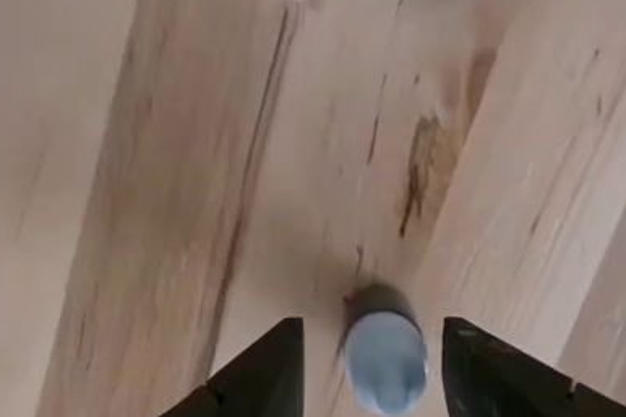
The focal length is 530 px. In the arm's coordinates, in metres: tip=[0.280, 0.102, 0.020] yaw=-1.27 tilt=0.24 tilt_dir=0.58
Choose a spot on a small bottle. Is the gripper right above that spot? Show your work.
Small bottle: at (381, 344)
Where the gripper would land: (376, 337)
Gap right in the image ≈ 0.001 m
Gap up in the image ≈ -0.001 m
Image right, in the arm's axes = (cos(yaw), sin(yaw)) = (cos(-1.27), sin(-1.27)) = (0.296, -0.955)
Image up, in the arm's axes = (-sin(yaw), cos(yaw)) = (0.955, 0.296)
Move = gap right * image right + gap up * image up = 0.001 * (0.296, -0.955) + (-0.001) * (0.955, 0.296) = (-0.001, -0.001) m
Target = tip + move = (0.280, 0.102) + (-0.001, -0.001) = (0.279, 0.101) m
Distance to move = sqrt((-0.001)^2 + (-0.001)^2) = 0.001 m
Lined up (within 0.02 m)? 0.001 < 0.02, so yes
